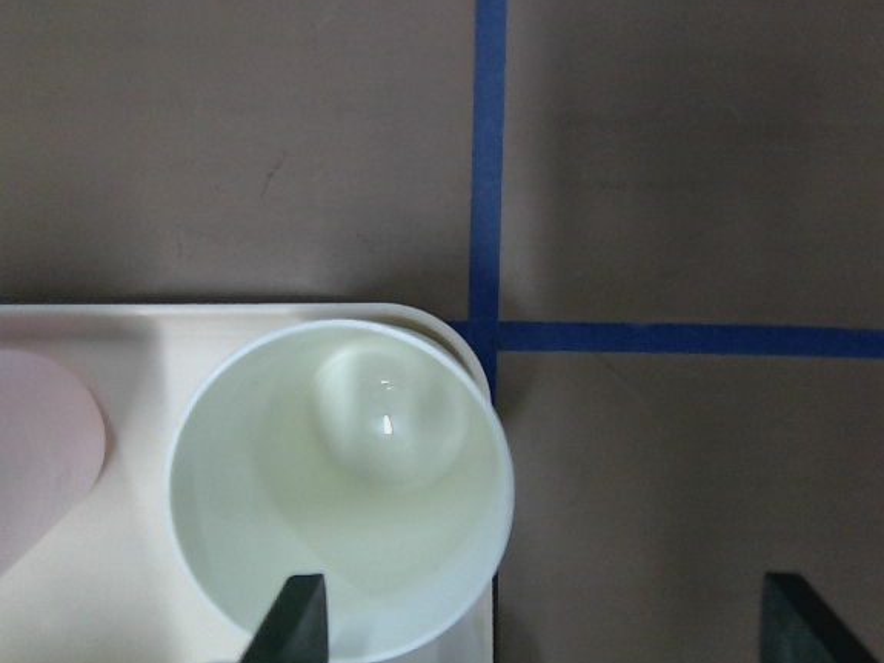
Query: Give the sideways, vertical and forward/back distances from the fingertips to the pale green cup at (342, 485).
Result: left: 6.2 cm / up: 0.2 cm / forward: 6.5 cm
